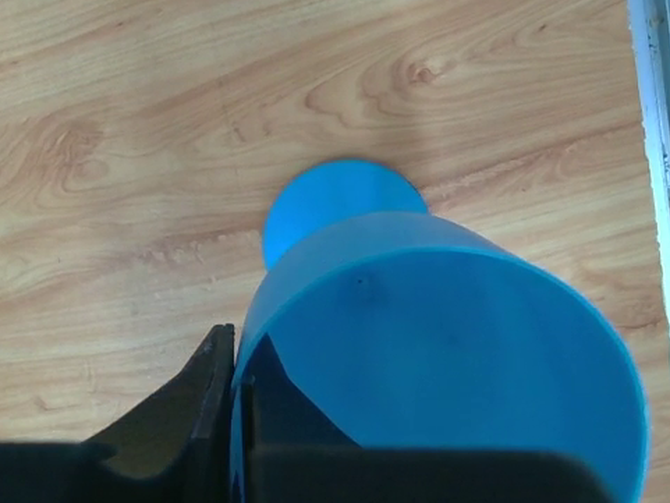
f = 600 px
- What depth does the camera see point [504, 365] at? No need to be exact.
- Approximately 15cm.
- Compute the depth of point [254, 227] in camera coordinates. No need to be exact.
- The camera is 27cm from point [254, 227].
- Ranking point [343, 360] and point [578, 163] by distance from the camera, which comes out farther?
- Point [578, 163] is the farther one.
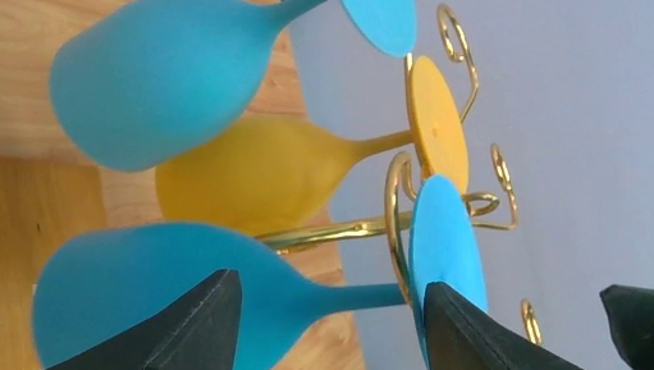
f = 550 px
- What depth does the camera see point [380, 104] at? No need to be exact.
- Approximately 90cm.
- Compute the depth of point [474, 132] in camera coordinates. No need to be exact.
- The camera is 84cm from point [474, 132].
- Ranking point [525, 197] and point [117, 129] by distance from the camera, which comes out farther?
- Point [525, 197] is the farther one.
